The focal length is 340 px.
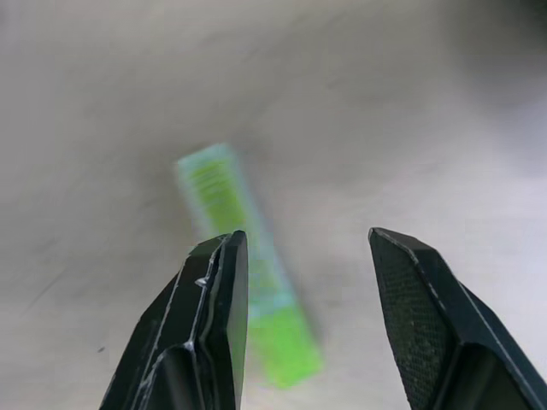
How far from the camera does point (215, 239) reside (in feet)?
0.27

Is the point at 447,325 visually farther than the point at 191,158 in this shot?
No

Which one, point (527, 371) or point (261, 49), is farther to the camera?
point (261, 49)

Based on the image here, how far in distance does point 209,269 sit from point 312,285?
7.0cm

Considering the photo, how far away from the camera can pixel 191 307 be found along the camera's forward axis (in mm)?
63

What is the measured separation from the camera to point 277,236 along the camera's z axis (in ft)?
0.44

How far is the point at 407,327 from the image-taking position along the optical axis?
0.07 meters

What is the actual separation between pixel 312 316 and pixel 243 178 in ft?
0.20

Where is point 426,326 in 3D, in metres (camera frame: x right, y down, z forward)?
(0.031, 0.024, 0.066)

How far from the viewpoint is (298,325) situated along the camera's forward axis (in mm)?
128

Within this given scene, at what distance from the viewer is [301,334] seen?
0.13 meters

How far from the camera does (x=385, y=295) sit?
3.60 inches

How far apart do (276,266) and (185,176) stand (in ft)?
0.17

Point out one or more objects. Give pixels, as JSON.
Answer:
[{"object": "highlighter", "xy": [270, 286]}]

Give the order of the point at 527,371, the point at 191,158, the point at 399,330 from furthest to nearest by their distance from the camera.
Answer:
the point at 191,158
the point at 399,330
the point at 527,371

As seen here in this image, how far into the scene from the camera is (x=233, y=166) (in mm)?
136

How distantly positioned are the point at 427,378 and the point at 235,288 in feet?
0.14

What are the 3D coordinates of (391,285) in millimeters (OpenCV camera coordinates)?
(31, 21, 85)
